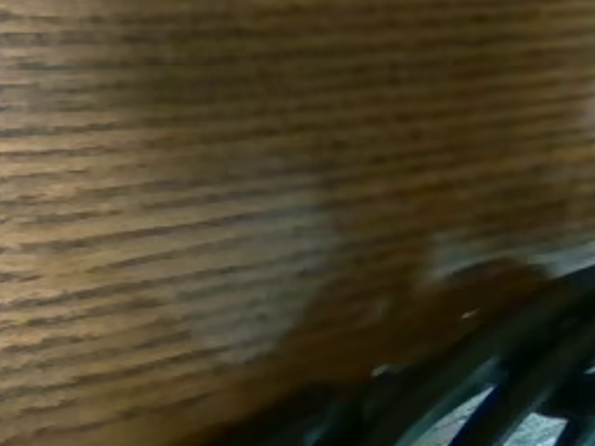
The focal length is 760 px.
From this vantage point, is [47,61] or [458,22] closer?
[47,61]

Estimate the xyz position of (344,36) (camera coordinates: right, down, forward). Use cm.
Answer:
(0.5, -2.2, 8.9)

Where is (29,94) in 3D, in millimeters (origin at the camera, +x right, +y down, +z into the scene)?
(-26, -12, 75)

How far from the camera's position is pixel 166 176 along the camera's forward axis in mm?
84

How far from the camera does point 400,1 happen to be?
9.1 cm

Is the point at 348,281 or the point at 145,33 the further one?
the point at 348,281

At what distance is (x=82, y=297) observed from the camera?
84mm

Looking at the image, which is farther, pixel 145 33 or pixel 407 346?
pixel 407 346

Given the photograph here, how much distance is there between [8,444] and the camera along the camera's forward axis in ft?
0.28

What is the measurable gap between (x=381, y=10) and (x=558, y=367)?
0.165 ft

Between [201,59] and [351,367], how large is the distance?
0.05m

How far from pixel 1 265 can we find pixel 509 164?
6.9cm

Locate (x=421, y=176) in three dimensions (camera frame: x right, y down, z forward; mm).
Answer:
(16, -6, 101)

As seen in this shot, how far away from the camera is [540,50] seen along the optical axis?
0.10 meters

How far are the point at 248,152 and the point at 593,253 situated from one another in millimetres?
65

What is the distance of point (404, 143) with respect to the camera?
9.8 cm

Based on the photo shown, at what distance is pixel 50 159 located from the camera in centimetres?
7.8

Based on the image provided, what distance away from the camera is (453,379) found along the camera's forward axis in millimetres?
98

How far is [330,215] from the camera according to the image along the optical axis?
0.315 ft
